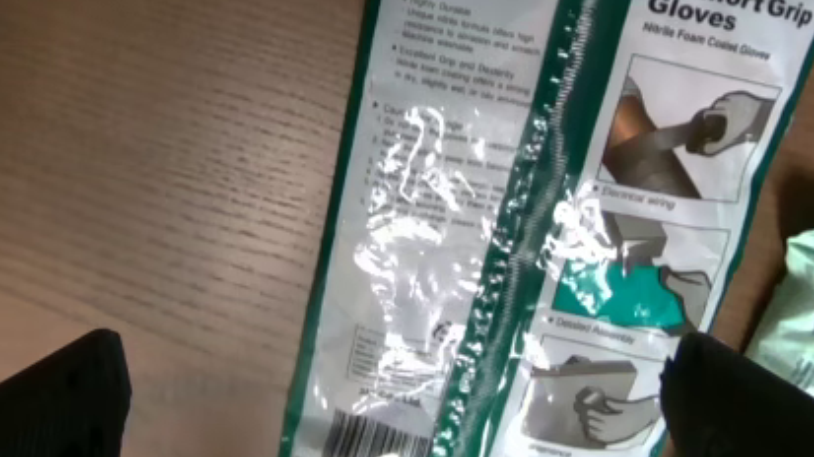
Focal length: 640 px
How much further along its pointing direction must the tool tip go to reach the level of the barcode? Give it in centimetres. 8.5 cm.
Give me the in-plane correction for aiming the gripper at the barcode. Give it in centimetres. Left: 0.7 cm, then down: 13.0 cm.
